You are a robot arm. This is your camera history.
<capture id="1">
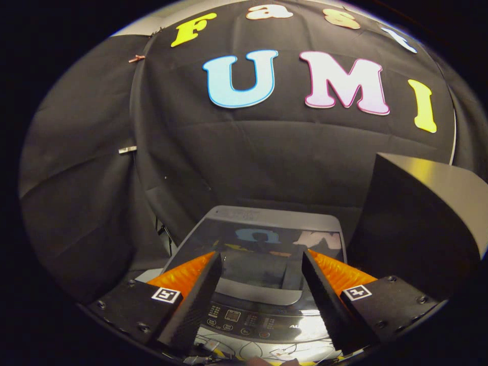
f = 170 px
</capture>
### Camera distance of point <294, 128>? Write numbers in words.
fifty-six centimetres

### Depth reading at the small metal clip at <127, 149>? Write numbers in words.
seventy-four centimetres

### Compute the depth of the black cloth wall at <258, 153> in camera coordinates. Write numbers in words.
sixty-four centimetres

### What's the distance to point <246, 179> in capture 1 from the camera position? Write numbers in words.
seventy-one centimetres

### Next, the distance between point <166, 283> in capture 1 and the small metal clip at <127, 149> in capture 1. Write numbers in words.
ninety-three centimetres

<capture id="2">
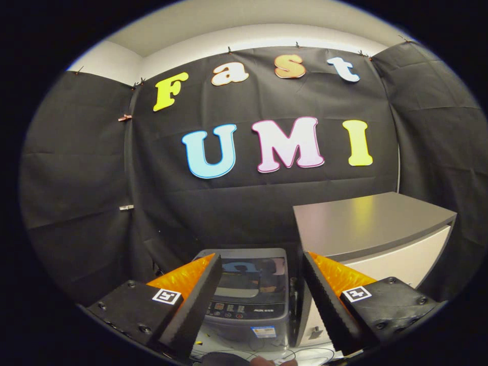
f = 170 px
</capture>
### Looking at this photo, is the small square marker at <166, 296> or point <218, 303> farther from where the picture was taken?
point <218, 303>

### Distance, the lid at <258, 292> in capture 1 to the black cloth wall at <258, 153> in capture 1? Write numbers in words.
fifty-four centimetres

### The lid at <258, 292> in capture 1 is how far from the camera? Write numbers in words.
twenty-two centimetres

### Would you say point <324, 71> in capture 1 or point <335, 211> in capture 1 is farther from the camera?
point <335, 211> in capture 1

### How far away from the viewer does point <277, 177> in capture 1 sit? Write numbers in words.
sixty-six centimetres

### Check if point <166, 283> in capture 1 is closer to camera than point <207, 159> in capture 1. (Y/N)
Y

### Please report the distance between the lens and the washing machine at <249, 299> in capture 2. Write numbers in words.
thirty-four centimetres

